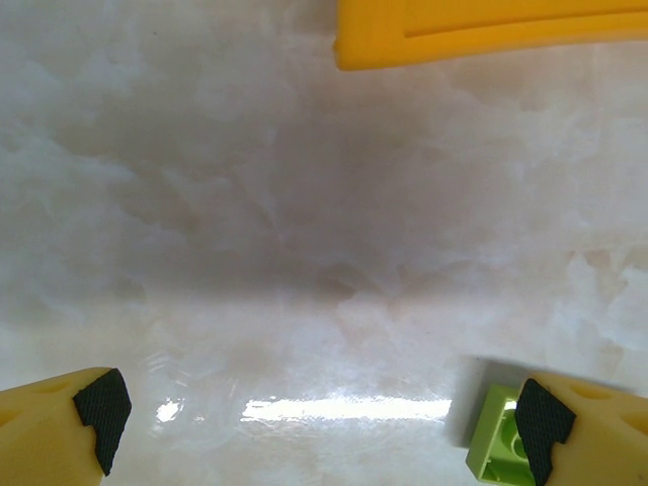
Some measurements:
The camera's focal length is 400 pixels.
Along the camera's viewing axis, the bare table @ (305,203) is 0.131 metres out.
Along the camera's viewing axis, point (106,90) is 0.121 metres out.
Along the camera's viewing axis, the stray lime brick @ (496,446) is 0.141 metres out.
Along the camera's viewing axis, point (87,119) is 0.122 metres out.
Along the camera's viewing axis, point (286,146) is 0.128 metres out.
